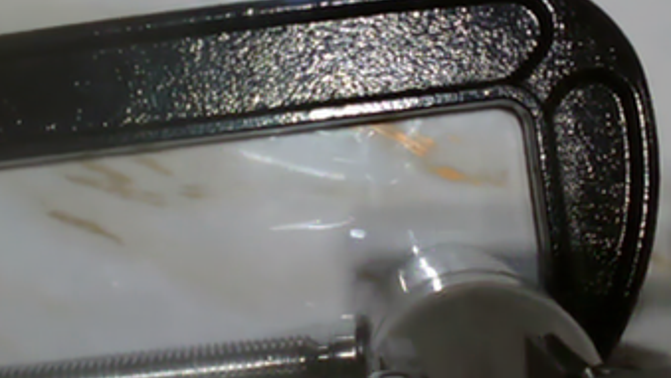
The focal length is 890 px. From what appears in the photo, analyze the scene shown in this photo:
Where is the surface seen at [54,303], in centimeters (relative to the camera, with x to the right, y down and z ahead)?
(-10.2, 4.2, 32.7)

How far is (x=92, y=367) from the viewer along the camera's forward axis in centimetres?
31.2

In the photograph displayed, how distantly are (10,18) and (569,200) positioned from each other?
0.209 metres

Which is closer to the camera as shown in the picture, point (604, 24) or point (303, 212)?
point (604, 24)

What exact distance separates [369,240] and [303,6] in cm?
8.7

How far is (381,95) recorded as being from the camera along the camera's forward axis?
0.309 metres

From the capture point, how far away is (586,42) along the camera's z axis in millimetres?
305

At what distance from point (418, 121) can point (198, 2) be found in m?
0.090

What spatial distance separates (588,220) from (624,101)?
42mm

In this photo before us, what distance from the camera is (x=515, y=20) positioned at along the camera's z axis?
0.306 meters

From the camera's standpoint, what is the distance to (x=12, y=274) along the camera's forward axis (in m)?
0.326

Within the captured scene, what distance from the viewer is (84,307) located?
326 millimetres

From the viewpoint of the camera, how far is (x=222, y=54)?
0.309m

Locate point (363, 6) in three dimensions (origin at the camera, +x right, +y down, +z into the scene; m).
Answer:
(0.010, -0.063, 0.307)

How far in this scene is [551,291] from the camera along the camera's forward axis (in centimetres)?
31.5

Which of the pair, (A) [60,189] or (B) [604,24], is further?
(A) [60,189]

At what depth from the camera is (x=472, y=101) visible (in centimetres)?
30.9

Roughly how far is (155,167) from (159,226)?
0.071 feet

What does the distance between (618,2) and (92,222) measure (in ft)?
0.672

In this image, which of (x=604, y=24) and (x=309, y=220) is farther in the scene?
(x=309, y=220)

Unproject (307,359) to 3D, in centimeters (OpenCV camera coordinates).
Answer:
(-1.0, 5.9, 31.2)
